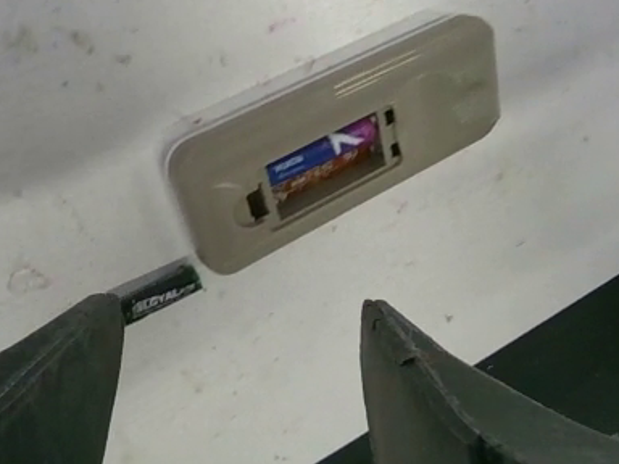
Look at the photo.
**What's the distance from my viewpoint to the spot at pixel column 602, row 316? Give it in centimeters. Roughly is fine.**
~40 cm.

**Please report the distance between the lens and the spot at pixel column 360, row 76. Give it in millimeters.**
~235 mm.

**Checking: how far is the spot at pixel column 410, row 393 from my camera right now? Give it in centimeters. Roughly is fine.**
~10 cm.

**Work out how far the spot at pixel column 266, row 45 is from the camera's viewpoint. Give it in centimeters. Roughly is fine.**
~23 cm.

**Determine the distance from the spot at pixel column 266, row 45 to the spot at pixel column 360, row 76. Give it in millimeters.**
~33 mm.

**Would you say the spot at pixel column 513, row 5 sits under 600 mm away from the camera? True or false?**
True.

